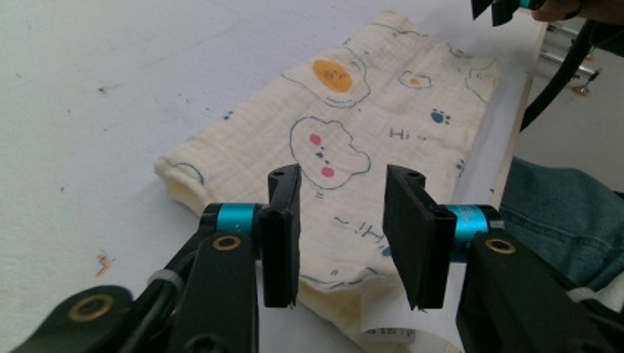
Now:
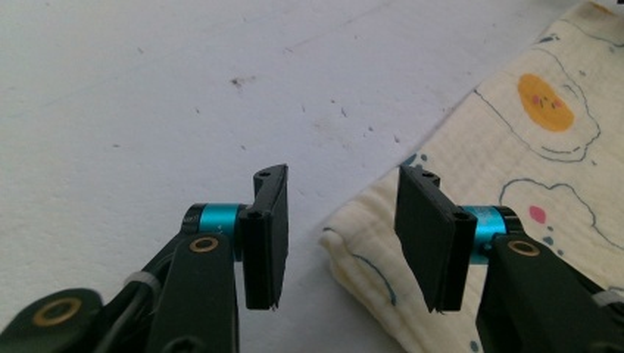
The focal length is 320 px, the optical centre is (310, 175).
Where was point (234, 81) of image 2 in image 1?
[101, 89]
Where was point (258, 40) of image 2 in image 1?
[122, 61]
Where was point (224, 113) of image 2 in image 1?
[91, 110]
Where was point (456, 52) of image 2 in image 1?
[282, 55]
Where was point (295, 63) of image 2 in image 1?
[151, 74]
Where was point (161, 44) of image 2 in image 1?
[37, 70]
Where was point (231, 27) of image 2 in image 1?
[100, 54]
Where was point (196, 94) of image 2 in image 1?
[68, 100]
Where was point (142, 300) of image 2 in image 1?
on the gripper
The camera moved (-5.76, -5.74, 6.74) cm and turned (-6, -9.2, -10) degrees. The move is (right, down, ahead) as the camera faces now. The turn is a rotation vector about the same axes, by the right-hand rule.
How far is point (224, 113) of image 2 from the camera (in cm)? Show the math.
Same point in image 1: (91, 110)
Lens distortion: small
Corrected for the turn = (91, 110) rotated by (6, 9.2, 10) degrees = (170, 51)
Shift in y = 51 − 113 = -62 px
Pixels from centre = 51 − 175 = -124 px
Depth = (focal length × move down − pixels from centre × move ahead) ÷ shift = (320 × (-5.74) − (-124) × 6.74) ÷ (-62) = (-1836.8 − (-835.76)) ÷ (-62) = -1001.04 ÷ (-62) = 16.1 cm
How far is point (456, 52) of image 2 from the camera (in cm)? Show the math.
Same point in image 1: (282, 55)
Lens distortion: small
Corrected for the turn = (282, 55) rotated by (6, 9.2, 10) degrees = (359, 16)
Shift in x = 359 − 456 = -97 px
Pixels from centre = 359 − 310 = 49 px
Depth = (focal length × move right − pixels from centre × move ahead) ÷ shift = (320 × (-5.76) − 49 × 6.74) ÷ (-97) = (-1843.2 − 330.26) ÷ (-97) = -2173.46 ÷ (-97) = 22.4 cm
